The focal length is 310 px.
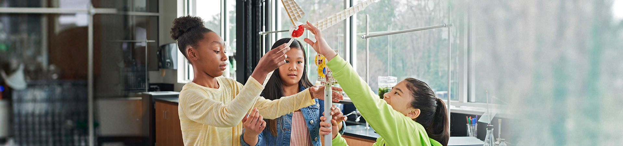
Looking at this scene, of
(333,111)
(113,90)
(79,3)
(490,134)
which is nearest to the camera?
(333,111)

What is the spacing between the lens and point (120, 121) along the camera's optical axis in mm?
2973

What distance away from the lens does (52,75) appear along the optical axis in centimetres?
248

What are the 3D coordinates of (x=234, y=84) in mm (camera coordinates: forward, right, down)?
(949, -237, 36)

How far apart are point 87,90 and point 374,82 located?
2.32m

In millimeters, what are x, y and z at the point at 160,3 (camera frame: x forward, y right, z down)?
(2949, -1433, -659)

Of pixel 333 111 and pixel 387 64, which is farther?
pixel 387 64

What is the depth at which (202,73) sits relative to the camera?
84 centimetres

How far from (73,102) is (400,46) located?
2592 mm

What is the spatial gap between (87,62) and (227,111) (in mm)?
2420

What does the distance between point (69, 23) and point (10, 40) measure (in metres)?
0.50

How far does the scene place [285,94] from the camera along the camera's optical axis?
3.43 ft

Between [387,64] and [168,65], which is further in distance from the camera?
[168,65]

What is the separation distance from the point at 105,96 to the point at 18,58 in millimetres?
637

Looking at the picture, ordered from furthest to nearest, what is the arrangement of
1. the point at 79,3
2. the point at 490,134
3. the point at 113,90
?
the point at 113,90
the point at 79,3
the point at 490,134

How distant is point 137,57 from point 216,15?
771 millimetres

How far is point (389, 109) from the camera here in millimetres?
713

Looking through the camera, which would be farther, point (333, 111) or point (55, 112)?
point (55, 112)

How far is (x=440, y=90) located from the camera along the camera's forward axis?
157 cm

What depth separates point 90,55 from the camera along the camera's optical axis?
2.55 meters

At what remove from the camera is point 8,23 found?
2285 mm

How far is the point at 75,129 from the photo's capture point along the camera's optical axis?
8.49 feet

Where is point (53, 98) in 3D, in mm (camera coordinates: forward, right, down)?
(2631, -2192, 216)
